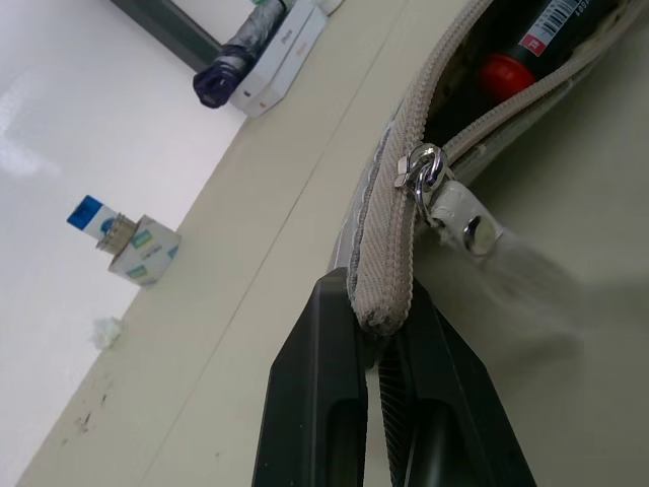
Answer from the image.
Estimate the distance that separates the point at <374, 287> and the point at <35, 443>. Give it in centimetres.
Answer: 71.8 cm
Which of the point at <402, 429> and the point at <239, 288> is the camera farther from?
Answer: The point at <239, 288>
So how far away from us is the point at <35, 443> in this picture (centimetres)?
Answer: 57.4 cm
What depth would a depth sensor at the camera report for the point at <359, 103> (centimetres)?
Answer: 32.0 cm
